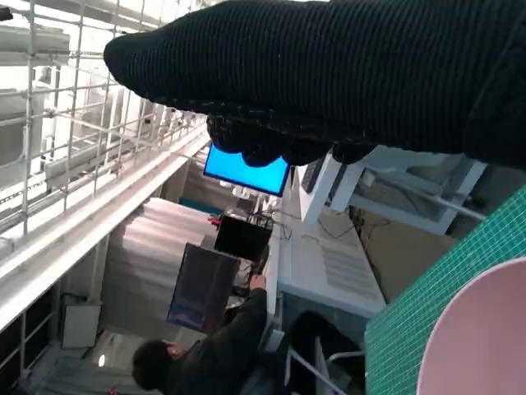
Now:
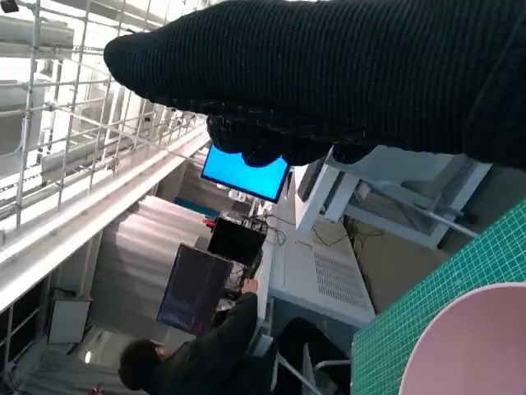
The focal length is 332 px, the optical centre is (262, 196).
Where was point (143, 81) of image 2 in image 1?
on the gripper
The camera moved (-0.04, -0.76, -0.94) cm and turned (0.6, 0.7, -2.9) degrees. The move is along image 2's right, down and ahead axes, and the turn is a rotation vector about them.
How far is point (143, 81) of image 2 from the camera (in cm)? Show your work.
In image 1: it moves with the camera, so can't triangulate
Estimated depth ~ 8.1 cm
